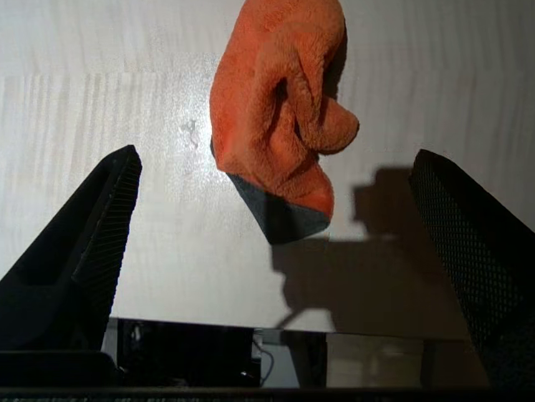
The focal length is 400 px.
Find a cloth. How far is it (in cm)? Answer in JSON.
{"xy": [282, 103], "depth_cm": 25.1}
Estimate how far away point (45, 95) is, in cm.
33.6
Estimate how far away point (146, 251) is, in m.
0.33
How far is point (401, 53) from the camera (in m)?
0.30
